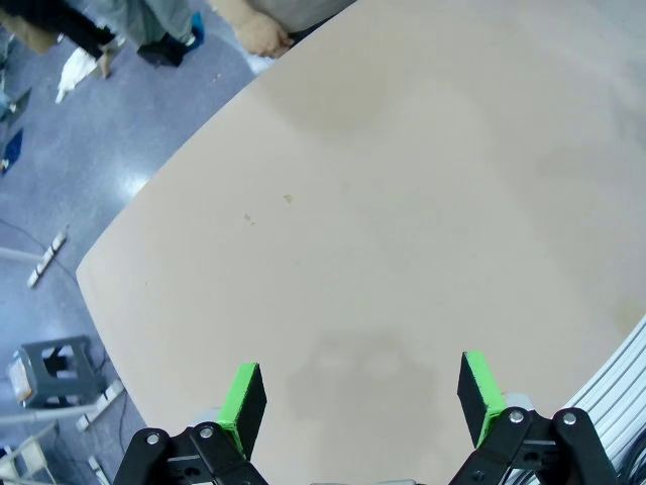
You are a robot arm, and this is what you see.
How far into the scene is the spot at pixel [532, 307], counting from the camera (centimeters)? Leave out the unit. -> 34.7
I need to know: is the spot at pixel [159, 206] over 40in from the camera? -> No
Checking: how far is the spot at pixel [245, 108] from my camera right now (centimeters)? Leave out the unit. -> 48.1
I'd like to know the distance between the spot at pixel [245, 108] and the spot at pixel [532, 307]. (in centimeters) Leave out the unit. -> 44.4
